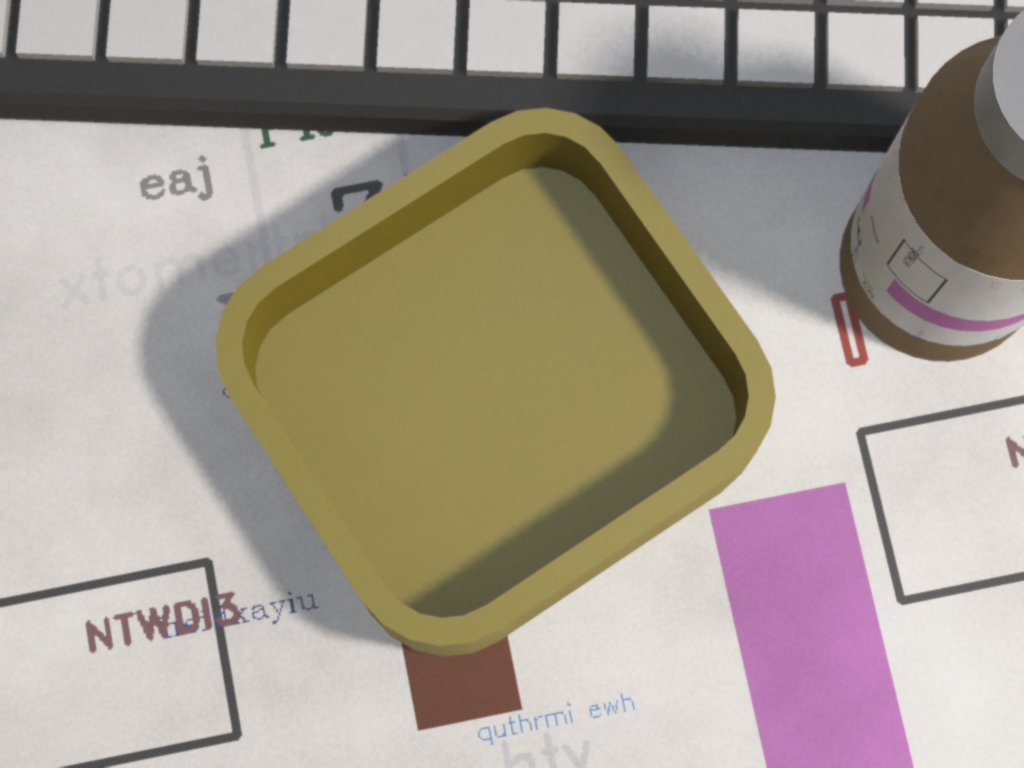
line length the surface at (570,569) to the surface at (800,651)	0.056 m.
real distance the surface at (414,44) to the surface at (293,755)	0.150 m.
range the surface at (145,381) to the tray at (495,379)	0.074 m.
